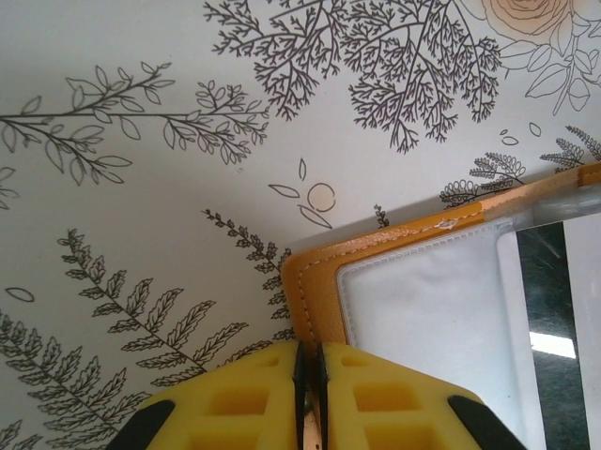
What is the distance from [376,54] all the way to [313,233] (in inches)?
1.89

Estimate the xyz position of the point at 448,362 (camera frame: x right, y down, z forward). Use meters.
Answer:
(0.041, 0.039, 0.104)

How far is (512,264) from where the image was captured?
0.10 m

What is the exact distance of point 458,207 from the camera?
0.10 m

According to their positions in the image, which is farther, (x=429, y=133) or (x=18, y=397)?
(x=429, y=133)

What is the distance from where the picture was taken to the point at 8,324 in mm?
74

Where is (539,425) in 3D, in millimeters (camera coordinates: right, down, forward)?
(73, 62, 112)

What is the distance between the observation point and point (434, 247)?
3.90 inches

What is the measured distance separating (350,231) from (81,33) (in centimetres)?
7.3

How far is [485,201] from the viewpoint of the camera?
0.10 meters

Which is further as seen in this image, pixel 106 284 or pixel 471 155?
pixel 471 155

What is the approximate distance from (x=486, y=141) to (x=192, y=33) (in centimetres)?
8.4

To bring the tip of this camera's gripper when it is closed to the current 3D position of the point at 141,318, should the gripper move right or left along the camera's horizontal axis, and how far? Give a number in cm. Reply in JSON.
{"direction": "left", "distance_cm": 3.8}

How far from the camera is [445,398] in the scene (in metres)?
0.06

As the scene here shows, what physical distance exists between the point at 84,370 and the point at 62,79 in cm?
6.2

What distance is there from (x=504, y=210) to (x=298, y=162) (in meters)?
0.06

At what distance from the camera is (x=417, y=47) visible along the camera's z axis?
9.5 cm

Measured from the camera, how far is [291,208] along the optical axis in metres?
0.09

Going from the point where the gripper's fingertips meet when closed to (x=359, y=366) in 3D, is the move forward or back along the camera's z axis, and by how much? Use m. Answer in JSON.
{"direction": "back", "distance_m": 0.017}

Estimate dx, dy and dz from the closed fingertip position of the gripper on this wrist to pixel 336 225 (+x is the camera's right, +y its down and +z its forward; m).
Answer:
(0.007, -0.034, 0.000)

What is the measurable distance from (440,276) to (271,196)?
5.2cm

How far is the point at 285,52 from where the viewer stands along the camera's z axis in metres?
0.09

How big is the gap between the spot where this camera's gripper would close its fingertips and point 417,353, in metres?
0.03

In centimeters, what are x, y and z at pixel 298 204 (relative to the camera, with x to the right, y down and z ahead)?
(-0.1, -0.5, 9.0)

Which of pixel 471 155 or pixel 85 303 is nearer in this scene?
pixel 85 303
